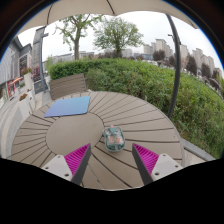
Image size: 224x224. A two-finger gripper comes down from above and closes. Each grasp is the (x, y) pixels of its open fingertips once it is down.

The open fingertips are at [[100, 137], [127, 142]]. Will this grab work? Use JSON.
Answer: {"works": true}

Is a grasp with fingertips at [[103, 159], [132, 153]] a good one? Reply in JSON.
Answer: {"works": false, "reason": "misses"}

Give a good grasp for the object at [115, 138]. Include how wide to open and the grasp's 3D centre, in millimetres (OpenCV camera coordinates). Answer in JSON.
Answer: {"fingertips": [[101, 142], [126, 137]], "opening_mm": 80, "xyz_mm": [6, 86, 254]}

